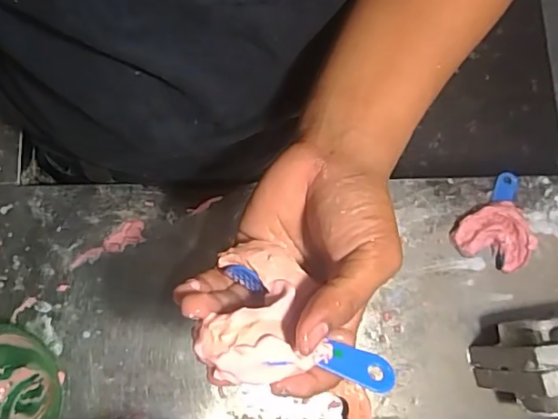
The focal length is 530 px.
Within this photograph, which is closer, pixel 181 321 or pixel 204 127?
pixel 204 127

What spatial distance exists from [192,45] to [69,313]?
0.321 m

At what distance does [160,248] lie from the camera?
0.540m

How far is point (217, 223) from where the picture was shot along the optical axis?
21.66 inches

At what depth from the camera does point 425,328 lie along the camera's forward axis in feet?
1.845

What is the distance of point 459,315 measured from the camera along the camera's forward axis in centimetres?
56.9

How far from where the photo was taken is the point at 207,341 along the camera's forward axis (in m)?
0.258

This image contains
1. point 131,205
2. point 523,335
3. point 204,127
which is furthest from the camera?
point 131,205

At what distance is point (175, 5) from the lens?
0.944 feet

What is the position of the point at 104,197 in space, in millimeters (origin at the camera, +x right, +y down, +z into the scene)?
(-184, -12, 540)

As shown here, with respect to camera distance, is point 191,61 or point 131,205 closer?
point 191,61

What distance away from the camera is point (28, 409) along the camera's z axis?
0.475 m

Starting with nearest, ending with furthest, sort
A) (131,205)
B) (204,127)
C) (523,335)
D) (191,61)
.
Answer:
(191,61), (204,127), (523,335), (131,205)

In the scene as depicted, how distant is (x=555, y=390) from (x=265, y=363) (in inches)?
11.88

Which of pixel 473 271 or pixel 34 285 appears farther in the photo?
pixel 473 271

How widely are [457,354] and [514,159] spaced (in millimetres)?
1053

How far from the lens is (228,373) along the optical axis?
25.9cm

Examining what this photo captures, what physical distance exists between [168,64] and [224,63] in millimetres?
36

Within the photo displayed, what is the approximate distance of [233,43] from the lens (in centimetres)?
32.8

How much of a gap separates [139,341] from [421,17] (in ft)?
1.252

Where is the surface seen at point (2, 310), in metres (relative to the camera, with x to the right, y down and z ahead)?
(-0.276, 0.100, 0.500)

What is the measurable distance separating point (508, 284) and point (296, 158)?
14.35 inches

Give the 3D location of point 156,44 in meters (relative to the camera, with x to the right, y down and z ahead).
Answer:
(-0.074, -0.099, 0.311)
